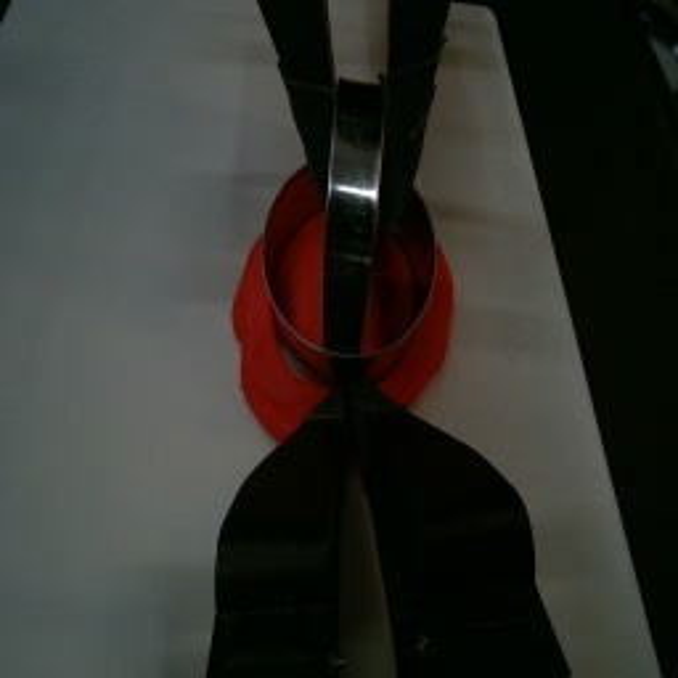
Input: Is the surface at (229,615) farther from the camera than the red dough located at (266,340)?
a: No
b: Yes
Output: a
Input: Is the surface at (554,451) farther from the camera than the surface at (268,101)?
a: Yes
b: No
Output: b
Input: Is the surface at (583,237) farther from the camera than the surface at (178,247)?
a: Yes
b: No
Output: a
Input: Between the red dough located at (266,340) and the surface at (229,615), how far is it?
a: 8.2 centimetres
b: 11.7 centimetres
c: 23.4 centimetres
d: 16.5 centimetres
Output: a
Input: What distance is the surface at (549,284) from the camera at?
a: 18.0 centimetres
b: 8.6 centimetres
Output: a
